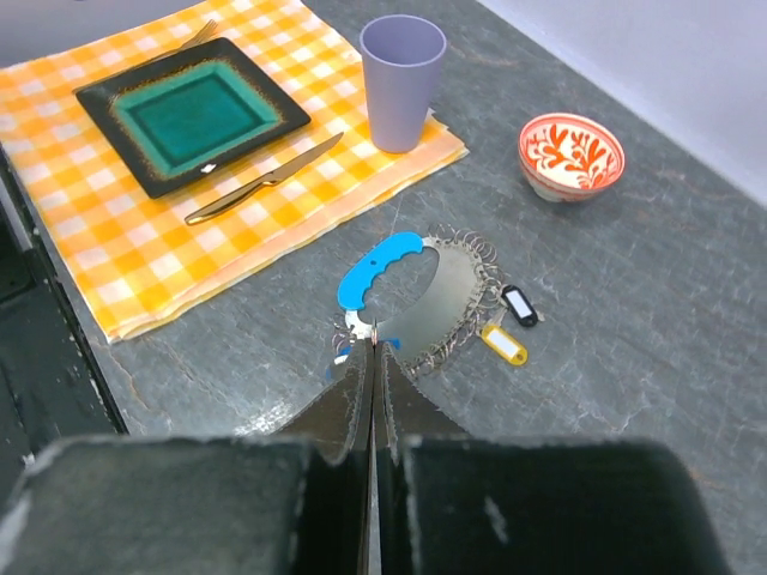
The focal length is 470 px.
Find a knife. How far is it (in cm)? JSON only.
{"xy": [266, 180], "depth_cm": 53.0}
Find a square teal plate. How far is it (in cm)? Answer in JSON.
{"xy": [192, 114], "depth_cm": 56.3}
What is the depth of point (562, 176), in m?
0.543
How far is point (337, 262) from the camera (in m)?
0.485
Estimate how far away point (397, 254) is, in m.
0.490
